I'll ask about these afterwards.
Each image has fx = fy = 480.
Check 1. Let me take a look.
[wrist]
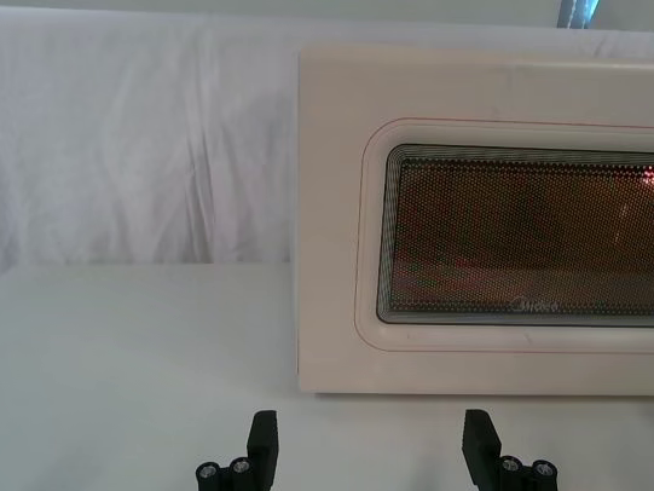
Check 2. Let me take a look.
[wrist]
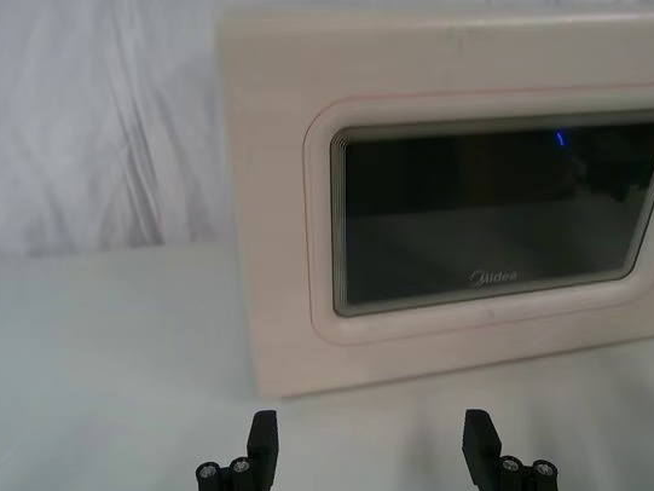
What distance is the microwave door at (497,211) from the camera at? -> 30.1 cm
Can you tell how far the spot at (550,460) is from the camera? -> 29.5 cm
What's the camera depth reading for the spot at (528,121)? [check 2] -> 26.6 cm
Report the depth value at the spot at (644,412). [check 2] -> 32.4 cm
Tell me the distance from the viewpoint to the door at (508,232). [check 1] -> 32.1 cm
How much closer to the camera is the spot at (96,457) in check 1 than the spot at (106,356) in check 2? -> 9.0 cm
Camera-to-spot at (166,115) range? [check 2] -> 59.4 cm
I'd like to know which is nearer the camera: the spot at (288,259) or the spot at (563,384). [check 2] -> the spot at (288,259)
